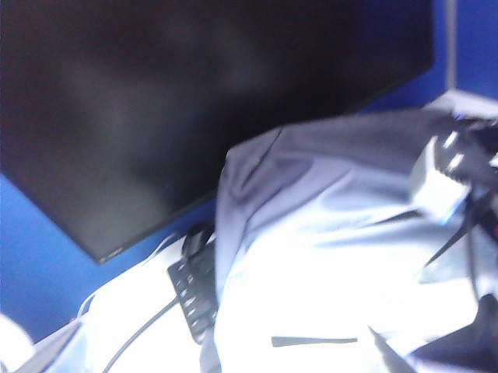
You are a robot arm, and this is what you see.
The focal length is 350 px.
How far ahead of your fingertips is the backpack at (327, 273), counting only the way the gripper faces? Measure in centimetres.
approx. 20.1 centimetres
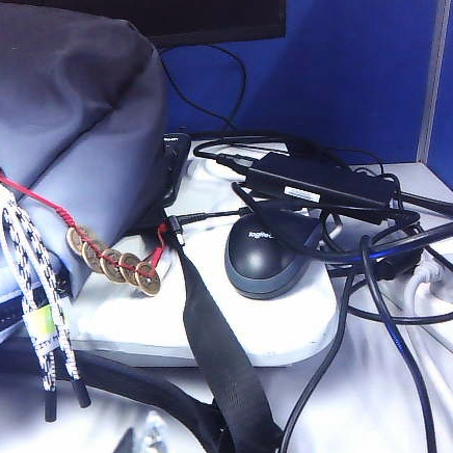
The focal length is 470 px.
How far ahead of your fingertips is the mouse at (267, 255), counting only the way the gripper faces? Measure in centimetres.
approx. 20.4 centimetres
